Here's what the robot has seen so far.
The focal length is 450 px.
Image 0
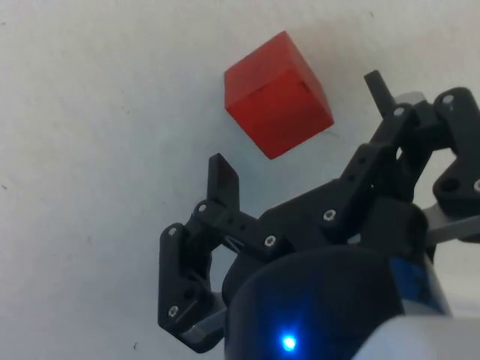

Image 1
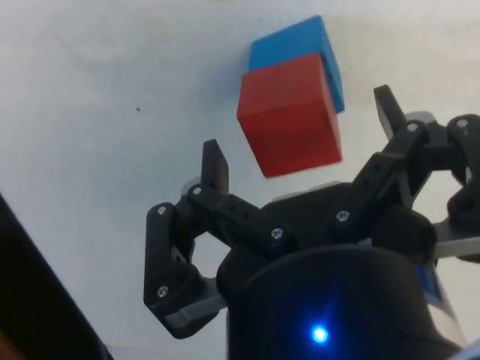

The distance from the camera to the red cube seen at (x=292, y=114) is 236 millimeters.
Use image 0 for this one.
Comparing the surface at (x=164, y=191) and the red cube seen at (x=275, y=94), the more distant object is the surface at (x=164, y=191).
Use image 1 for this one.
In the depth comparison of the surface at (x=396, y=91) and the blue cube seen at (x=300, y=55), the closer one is the blue cube seen at (x=300, y=55).
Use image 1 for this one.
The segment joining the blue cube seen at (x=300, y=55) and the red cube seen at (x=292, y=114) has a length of 60 millimeters.
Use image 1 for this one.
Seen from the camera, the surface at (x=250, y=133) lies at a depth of 247 millimeters.
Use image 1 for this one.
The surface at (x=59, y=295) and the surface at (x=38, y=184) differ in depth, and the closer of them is the surface at (x=38, y=184).
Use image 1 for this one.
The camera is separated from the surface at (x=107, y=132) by 391 millimeters.
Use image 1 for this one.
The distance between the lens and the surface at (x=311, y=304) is 109 millimeters.
